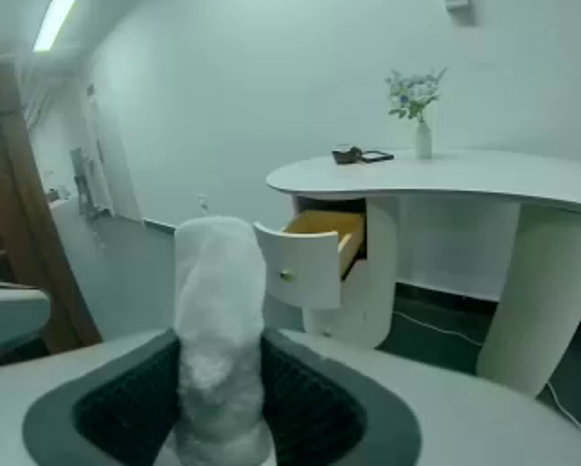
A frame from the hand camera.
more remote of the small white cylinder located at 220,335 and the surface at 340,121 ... The surface at 340,121.
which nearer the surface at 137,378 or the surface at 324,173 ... The surface at 137,378.
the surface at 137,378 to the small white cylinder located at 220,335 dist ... 3.0 centimetres.
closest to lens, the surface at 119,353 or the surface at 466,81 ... The surface at 119,353.
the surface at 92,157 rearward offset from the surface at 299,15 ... 193.9 centimetres.
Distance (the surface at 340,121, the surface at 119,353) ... 134.9 centimetres.
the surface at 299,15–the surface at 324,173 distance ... 85.0 centimetres.
